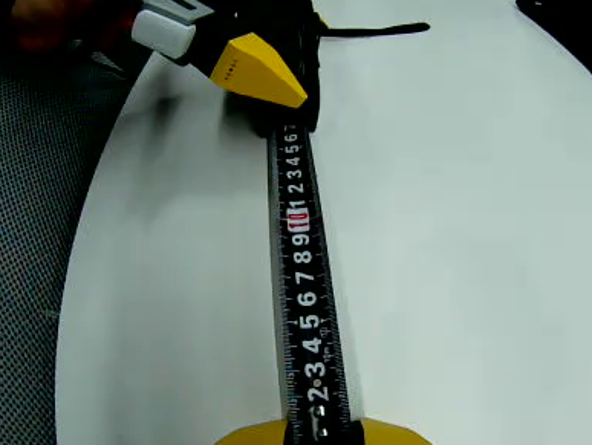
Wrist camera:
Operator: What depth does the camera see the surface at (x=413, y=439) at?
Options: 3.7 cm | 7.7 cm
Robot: 7.7 cm
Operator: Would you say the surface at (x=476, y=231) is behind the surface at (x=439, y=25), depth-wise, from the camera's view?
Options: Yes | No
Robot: No
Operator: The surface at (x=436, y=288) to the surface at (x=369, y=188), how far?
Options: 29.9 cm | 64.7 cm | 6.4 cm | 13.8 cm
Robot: 6.4 cm
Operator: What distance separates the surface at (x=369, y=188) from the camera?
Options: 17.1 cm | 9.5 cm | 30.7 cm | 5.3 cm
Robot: 17.1 cm
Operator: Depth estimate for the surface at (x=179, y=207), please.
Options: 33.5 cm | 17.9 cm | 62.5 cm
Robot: 17.9 cm
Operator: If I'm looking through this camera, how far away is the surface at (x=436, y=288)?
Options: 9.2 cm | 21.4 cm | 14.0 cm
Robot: 14.0 cm
